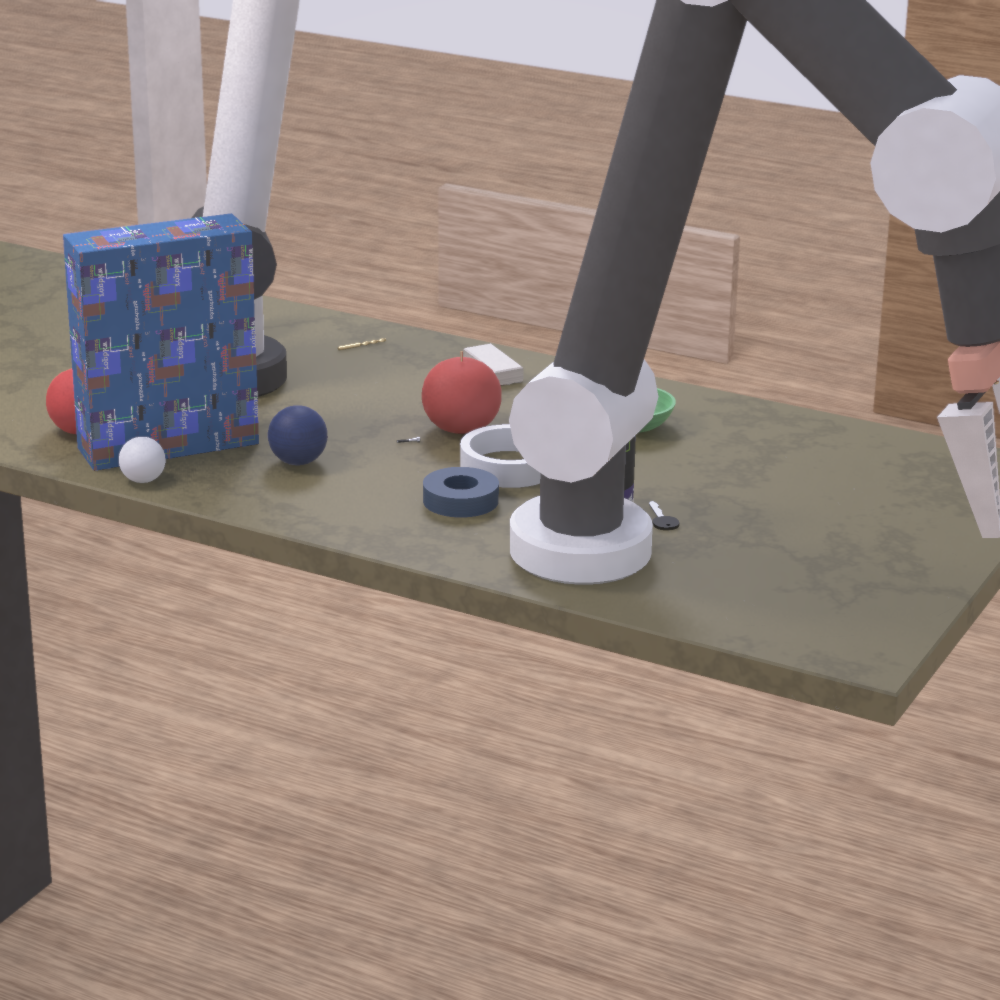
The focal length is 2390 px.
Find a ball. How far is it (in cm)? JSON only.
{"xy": [297, 435], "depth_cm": 223.2}
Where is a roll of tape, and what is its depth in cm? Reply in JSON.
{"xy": [460, 492], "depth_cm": 217.0}
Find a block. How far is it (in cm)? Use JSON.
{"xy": [497, 363], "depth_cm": 246.0}
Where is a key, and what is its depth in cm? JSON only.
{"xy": [662, 519], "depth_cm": 216.1}
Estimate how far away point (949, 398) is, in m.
4.672
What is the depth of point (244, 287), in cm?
223.8
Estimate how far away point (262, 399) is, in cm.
241.2
